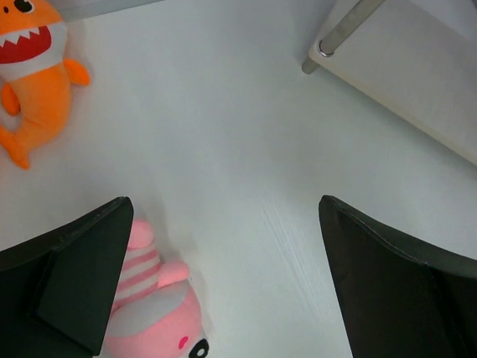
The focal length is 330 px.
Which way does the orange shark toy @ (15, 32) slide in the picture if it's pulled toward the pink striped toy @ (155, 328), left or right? Right
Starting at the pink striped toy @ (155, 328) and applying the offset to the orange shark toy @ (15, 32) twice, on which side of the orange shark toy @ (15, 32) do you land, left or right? Left
